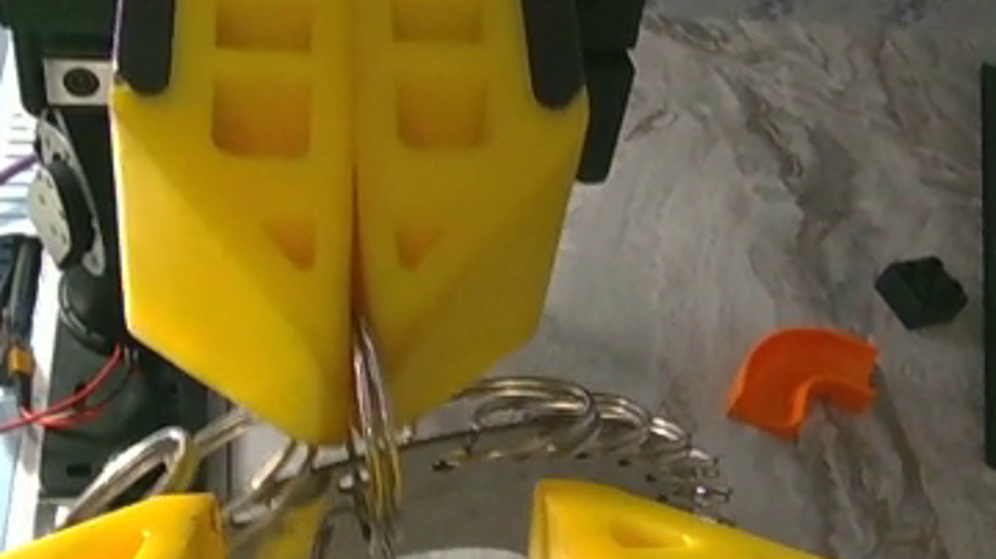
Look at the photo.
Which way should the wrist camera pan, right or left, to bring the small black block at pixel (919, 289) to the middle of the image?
Right.
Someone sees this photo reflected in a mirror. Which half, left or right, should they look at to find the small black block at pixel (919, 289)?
Left.
